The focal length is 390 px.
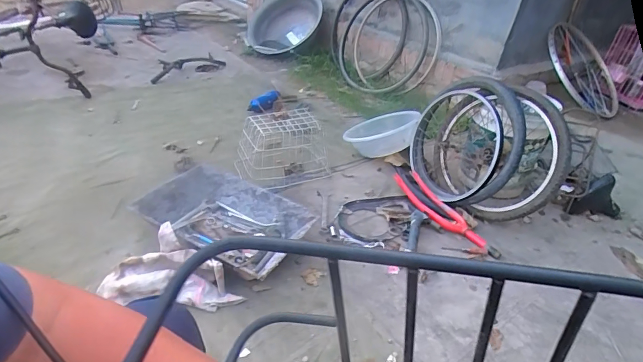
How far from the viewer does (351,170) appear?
5.228ft

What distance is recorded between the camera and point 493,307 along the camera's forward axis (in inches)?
7.70

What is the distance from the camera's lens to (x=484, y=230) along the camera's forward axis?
1345mm

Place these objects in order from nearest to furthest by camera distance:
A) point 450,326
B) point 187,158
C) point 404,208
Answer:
point 450,326 < point 404,208 < point 187,158

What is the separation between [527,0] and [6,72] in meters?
2.287

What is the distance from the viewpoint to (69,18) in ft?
7.258

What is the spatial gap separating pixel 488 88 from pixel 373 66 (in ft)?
3.487

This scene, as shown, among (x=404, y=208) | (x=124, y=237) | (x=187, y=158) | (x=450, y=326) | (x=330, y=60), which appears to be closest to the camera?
(x=450, y=326)

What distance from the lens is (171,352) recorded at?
0.934ft

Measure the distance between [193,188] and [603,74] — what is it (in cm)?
205.8

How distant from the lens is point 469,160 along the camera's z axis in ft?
4.797

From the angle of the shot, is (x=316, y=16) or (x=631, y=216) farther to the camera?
(x=316, y=16)

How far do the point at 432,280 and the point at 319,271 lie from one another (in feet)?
1.097

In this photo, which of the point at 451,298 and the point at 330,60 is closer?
the point at 451,298

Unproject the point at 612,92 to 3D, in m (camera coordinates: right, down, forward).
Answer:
(1.465, -0.446, 1.979)

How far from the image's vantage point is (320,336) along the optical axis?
967 millimetres

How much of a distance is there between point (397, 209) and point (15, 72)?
182.1cm

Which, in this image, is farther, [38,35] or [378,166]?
[38,35]

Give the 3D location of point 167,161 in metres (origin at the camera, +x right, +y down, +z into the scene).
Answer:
(-0.599, -0.076, 1.532)

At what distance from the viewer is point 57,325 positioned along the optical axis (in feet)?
0.869

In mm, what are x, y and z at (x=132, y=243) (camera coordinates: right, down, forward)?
(-559, 185, 1162)

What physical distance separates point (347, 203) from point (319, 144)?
33.1 cm

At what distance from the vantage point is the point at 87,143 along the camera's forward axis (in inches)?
63.86
